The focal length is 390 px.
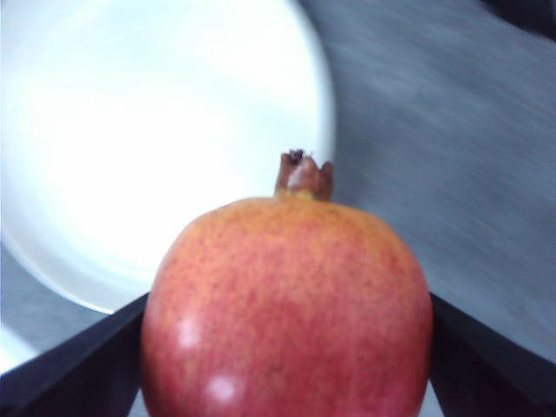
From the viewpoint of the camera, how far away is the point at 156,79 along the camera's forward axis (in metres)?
0.221

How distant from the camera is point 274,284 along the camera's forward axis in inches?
3.22

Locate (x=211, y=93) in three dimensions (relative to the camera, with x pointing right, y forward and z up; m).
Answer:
(-0.041, 0.216, 0.063)

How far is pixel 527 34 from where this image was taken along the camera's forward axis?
0.614 feet

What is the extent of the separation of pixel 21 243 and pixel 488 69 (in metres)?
0.278

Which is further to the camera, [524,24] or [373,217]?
[524,24]

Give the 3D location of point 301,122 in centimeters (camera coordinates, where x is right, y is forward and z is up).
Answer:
(0.9, 20.7, 4.5)

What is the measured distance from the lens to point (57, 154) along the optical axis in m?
0.234

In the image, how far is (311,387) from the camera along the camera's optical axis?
75mm

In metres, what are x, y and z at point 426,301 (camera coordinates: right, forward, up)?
(0.035, 0.097, -0.023)

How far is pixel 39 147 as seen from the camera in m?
0.236

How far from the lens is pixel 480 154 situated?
0.193 m

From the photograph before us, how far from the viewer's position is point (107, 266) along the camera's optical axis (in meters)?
0.231

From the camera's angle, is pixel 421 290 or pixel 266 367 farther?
pixel 421 290

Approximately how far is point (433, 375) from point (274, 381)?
0.056 metres

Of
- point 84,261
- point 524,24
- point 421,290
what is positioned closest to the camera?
point 421,290

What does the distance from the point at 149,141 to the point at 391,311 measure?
0.594ft

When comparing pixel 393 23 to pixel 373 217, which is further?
pixel 393 23

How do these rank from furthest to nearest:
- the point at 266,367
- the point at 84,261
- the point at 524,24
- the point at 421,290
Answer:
the point at 84,261, the point at 524,24, the point at 421,290, the point at 266,367

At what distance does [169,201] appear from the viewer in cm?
22.3

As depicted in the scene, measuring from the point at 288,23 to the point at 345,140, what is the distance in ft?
0.223

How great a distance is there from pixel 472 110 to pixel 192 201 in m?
0.153

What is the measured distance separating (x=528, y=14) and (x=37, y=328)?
32.1 centimetres
